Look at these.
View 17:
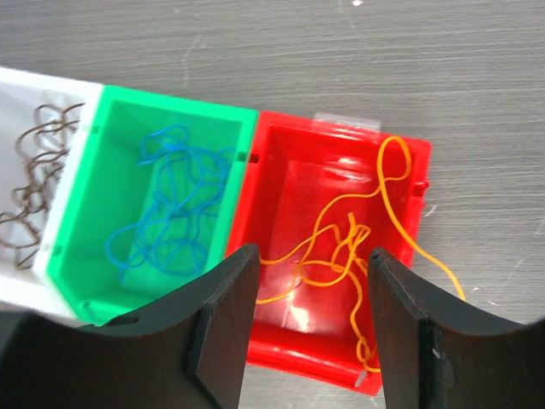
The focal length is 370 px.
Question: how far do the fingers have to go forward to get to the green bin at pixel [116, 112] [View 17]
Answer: Roughly 0.147m

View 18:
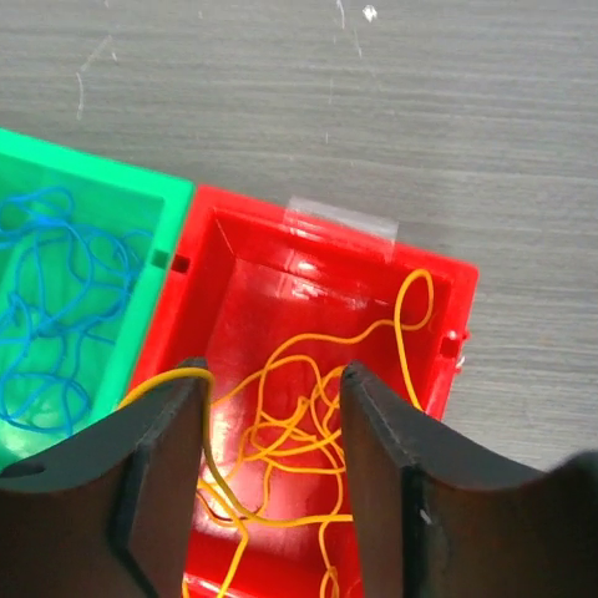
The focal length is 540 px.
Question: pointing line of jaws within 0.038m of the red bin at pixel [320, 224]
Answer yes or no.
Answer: Yes

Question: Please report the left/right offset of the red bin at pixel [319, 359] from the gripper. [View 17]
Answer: Right: 0.004m

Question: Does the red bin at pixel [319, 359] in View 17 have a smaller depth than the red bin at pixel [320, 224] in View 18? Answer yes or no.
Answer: No

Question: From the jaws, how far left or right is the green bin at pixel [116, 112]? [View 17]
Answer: Left: 0.146m

